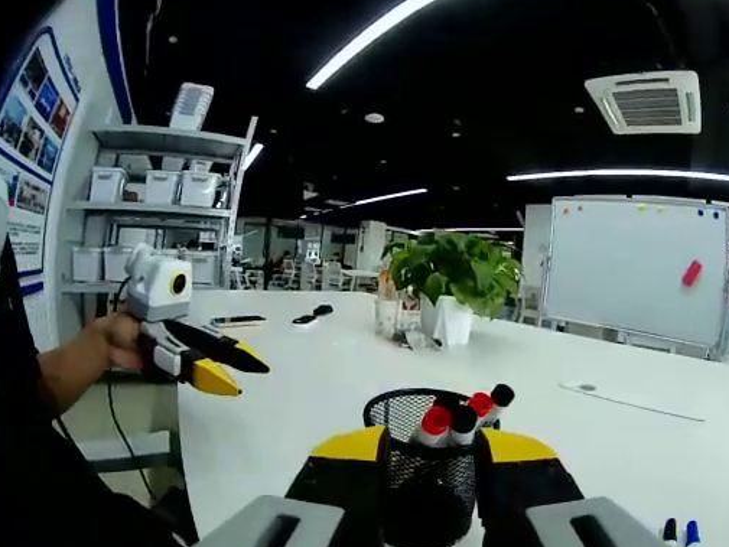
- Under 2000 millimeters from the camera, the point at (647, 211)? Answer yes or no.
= Yes
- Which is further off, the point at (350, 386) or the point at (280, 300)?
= point at (280, 300)
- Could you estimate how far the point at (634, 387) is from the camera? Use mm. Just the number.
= 387
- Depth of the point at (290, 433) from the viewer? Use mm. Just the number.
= 303
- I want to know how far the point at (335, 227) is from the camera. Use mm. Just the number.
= 6240
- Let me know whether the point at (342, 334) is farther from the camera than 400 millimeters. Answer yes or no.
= Yes
